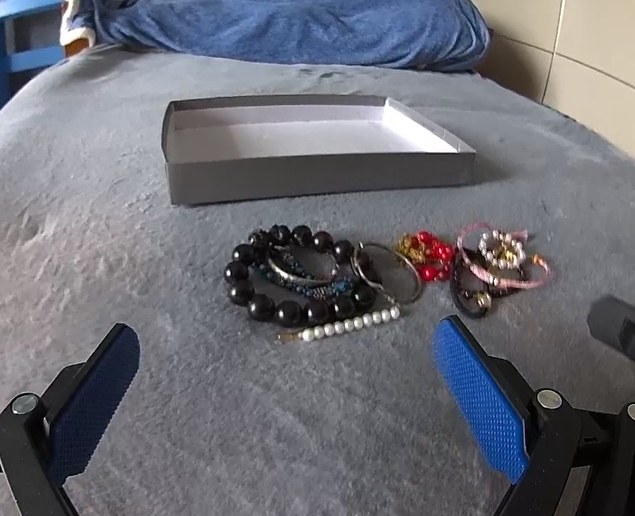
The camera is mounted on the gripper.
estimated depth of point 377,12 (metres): 0.967
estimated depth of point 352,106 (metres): 0.453
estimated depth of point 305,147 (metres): 0.379
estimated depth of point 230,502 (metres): 0.112
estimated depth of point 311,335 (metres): 0.183
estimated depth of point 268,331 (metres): 0.185
